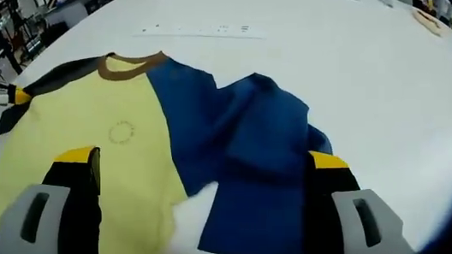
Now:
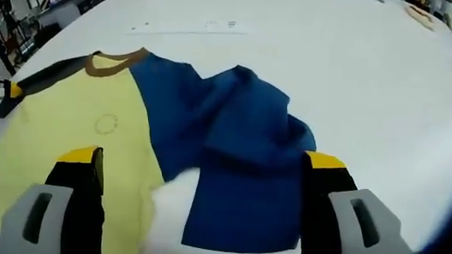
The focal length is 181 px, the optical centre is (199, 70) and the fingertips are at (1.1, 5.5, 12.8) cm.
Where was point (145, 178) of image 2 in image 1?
[165, 192]
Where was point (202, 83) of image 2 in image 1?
[220, 91]
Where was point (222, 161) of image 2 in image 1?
[243, 173]
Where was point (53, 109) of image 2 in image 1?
[65, 113]
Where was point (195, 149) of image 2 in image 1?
[216, 160]
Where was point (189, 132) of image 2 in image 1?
[210, 143]
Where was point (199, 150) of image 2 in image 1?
[219, 162]
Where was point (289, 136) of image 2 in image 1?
[308, 145]
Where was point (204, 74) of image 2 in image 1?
[220, 83]
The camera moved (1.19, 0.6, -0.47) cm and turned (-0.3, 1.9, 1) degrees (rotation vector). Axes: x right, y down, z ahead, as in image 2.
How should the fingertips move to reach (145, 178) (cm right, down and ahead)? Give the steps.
In image 1: (165, 192)
Lens distortion: too large to triangulate
Depth ≈ 13.8 cm
Right of the camera ≈ -4.9 cm
Down from the camera ≈ 9.8 cm
From the fingertips = (right, down, depth) - fingertips = (-4.9, 9.8, 13.8) - (1.1, 5.5, 12.8) = (-6.0, 4.3, 1.0) cm
If I closed now, would that point be between the fingertips? no
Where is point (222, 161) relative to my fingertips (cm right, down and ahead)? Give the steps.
In image 1: (243, 173)
Lens distortion: too large to triangulate
Depth ≈ 13.7 cm
Right of the camera ≈ 1.9 cm
Down from the camera ≈ 7.6 cm
From the fingertips = (right, down, depth) - fingertips = (1.9, 7.6, 13.7) - (1.1, 5.5, 12.8) = (0.8, 2.1, 0.9) cm
If I closed now, would that point be between the fingertips? no
